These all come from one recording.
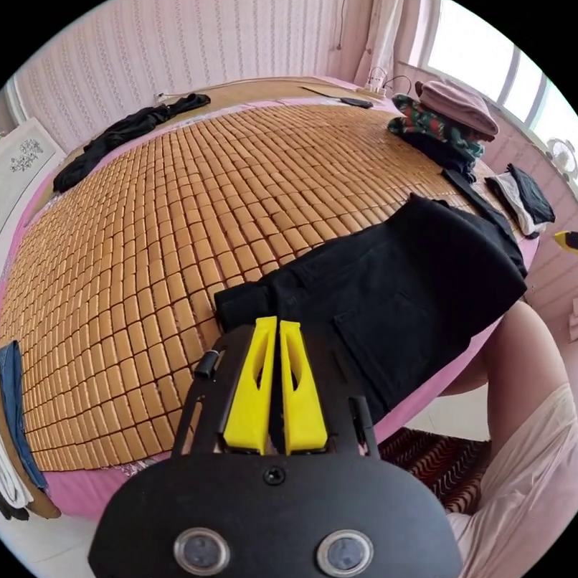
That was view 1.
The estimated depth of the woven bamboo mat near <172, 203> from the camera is 16.0 inches.
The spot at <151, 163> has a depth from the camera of 20.2 inches.
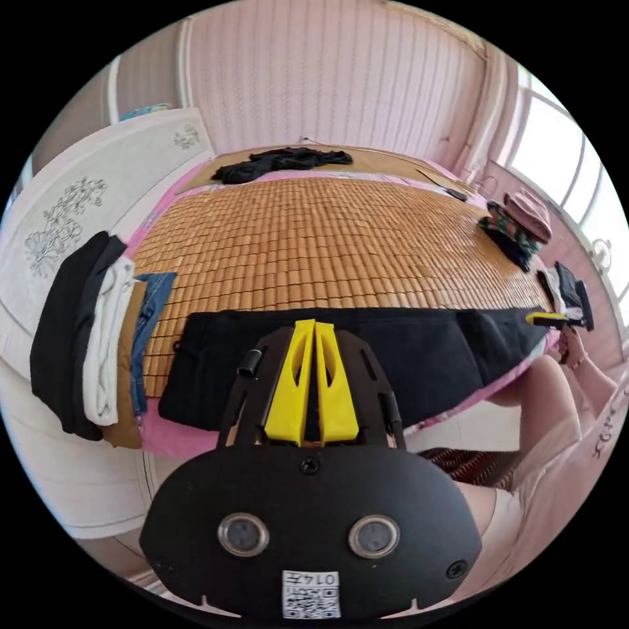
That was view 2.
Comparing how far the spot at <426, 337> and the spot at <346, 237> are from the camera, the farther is the spot at <346, 237>.
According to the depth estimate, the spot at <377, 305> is 17.6 inches from the camera.
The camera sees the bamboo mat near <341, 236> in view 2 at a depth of 23.1 inches.
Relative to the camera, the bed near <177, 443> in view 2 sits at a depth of 11.0 inches.
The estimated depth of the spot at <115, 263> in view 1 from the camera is 13.0 inches.
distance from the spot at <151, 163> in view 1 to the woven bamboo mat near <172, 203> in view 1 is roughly 12.1 inches
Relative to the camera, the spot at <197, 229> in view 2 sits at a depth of 24.2 inches.
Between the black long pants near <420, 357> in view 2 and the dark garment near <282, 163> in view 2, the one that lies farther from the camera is the dark garment.
